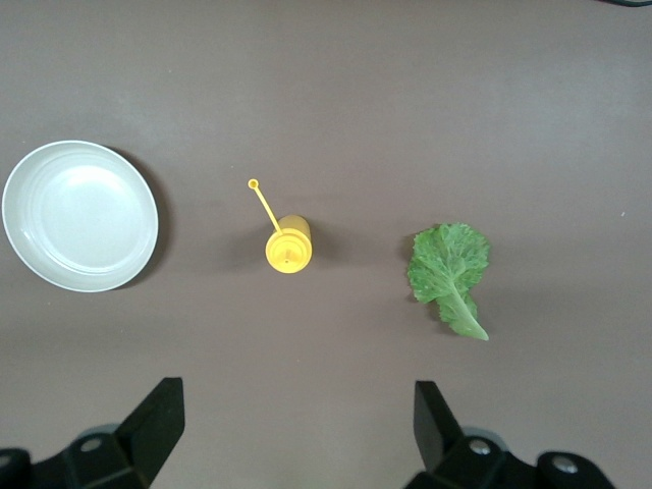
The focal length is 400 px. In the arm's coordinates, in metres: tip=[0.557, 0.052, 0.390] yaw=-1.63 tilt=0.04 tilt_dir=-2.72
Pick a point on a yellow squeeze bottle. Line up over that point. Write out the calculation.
Yellow squeeze bottle: at (288, 250)
Where the gripper would land: (312, 245)
Offset right in the picture: about -0.022 m
Offset up in the picture: about 0.020 m
Picture right, in the arm's axes = (cos(yaw), sin(yaw)) = (cos(-1.63), sin(-1.63)) = (-0.059, -0.998)
Picture up, in the arm's axes = (-sin(yaw), cos(yaw)) = (0.998, -0.059)
Move = offset right * picture right + offset up * picture up = -0.022 * (-0.059, -0.998) + 0.020 * (0.998, -0.059) = (0.021, 0.021) m
New position = tip + move = (0.557, 0.052) + (0.021, 0.021) = (0.578, 0.073) m
Distance to move = sqrt(0.021^2 + 0.021^2) = 0.030 m
Lined up already (within 0.02 m)? 0.030 >= 0.02, so no
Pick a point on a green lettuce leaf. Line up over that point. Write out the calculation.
Green lettuce leaf: at (449, 262)
Where the gripper would land: (312, 245)
Offset right in the picture: about 0.187 m
Offset up in the picture: about -0.021 m
Picture right, in the arm's axes = (cos(yaw), sin(yaw)) = (cos(-1.63), sin(-1.63)) = (-0.059, -0.998)
Picture up, in the arm's axes = (-sin(yaw), cos(yaw)) = (0.998, -0.059)
Move = offset right * picture right + offset up * picture up = 0.187 * (-0.059, -0.998) + (-0.021) * (0.998, -0.059) = (-0.032, -0.185) m
New position = tip + move = (0.557, 0.052) + (-0.032, -0.185) = (0.525, -0.133) m
Distance to move = sqrt((-0.032)^2 + (-0.185)^2) = 0.188 m
Lined up already (within 0.02 m)? 0.188 >= 0.02, so no
